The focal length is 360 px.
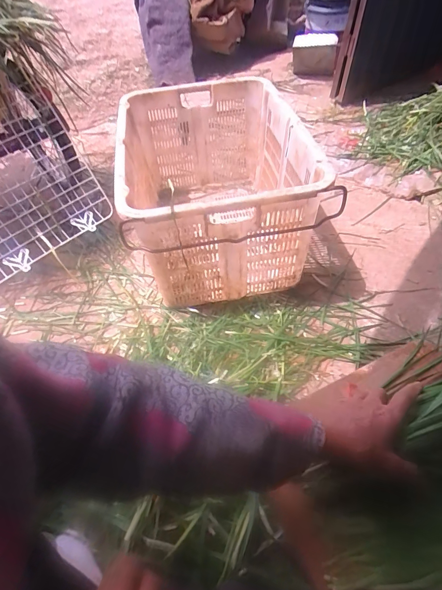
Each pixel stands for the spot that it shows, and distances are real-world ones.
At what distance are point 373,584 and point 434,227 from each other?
47.01 inches

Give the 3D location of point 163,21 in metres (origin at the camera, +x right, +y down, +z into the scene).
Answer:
(-0.357, -1.701, 2.238)

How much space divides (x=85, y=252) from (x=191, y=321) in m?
0.50

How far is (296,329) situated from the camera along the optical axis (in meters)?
0.99

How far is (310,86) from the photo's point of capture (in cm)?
213.7

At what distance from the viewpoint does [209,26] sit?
2236 millimetres

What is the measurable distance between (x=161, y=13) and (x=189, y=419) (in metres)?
2.69

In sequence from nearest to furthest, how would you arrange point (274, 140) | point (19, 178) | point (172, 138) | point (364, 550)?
point (364, 550), point (19, 178), point (274, 140), point (172, 138)

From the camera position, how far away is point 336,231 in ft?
4.21

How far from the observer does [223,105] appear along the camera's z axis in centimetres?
126.7

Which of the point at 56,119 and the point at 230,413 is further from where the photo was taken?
the point at 56,119

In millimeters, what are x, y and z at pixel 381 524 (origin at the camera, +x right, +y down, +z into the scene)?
(189, 270, 423)

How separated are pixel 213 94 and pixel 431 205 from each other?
2.956ft

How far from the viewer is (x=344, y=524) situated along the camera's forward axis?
0.43 metres

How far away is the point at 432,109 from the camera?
159.2 cm

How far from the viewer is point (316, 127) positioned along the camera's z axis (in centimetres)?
186.0

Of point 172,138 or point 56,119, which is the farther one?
point 172,138

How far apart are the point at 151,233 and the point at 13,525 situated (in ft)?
2.15

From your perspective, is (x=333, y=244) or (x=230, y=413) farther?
(x=333, y=244)

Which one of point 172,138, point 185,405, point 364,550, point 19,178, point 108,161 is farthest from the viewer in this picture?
point 108,161

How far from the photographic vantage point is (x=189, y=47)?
222.1 centimetres

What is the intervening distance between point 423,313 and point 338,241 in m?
0.37

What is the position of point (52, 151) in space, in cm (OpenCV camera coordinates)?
(-51.8, -44.1, 110.2)
